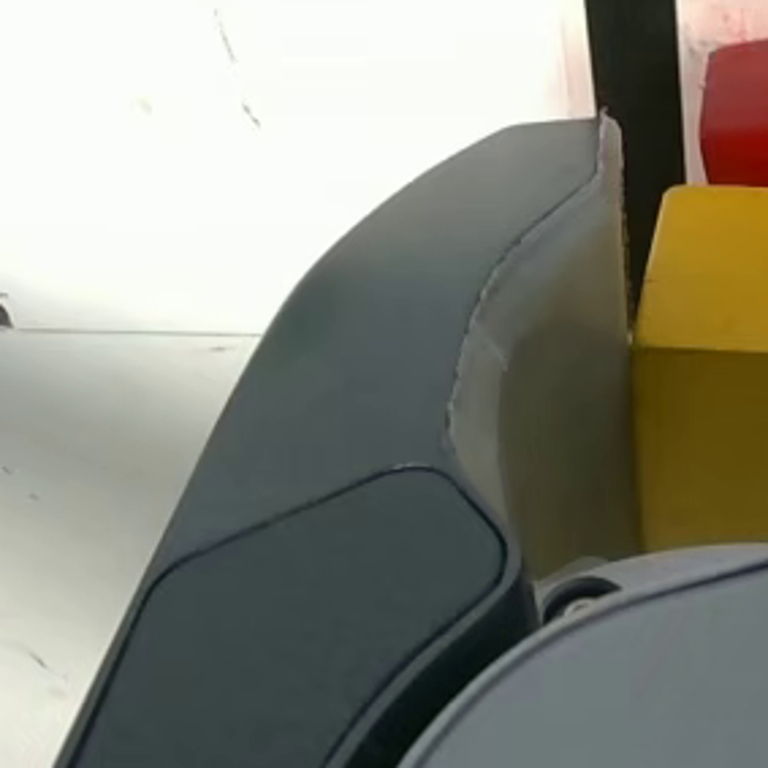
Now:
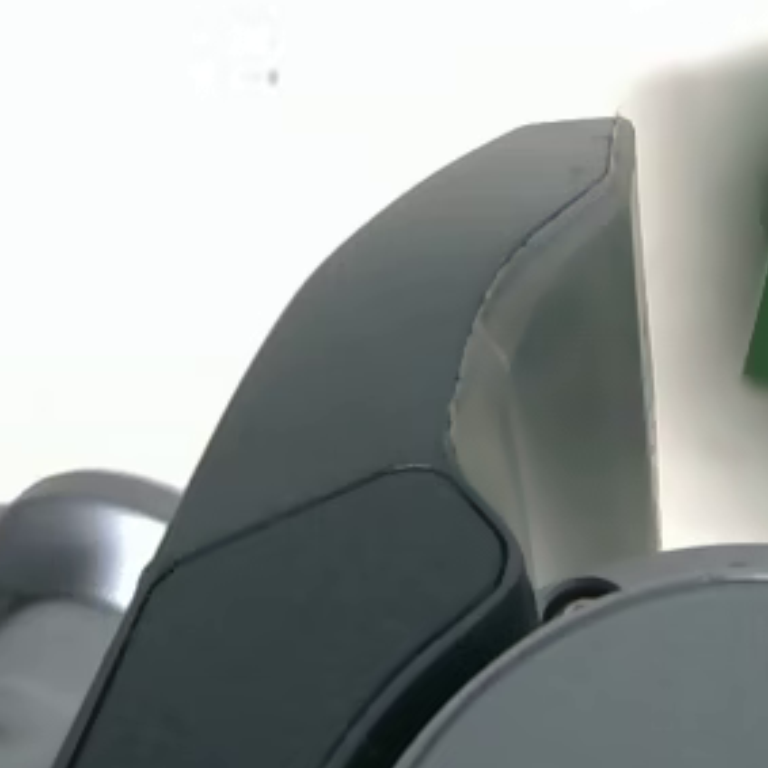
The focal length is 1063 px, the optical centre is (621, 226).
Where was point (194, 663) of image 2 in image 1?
on the gripper
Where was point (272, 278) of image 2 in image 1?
out of view
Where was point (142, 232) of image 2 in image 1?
out of view
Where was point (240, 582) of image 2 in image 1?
on the gripper
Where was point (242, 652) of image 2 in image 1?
on the gripper
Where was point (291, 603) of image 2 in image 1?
on the gripper
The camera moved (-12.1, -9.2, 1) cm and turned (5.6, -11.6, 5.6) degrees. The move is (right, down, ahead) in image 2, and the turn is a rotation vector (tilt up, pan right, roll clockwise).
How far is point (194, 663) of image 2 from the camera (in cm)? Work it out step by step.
In image 1: it moves with the camera, so can't triangulate
Depth by eye ≈ 6.4 cm
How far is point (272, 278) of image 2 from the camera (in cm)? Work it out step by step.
In image 1: out of view, so can't triangulate
Depth by eye ≈ 24.0 cm
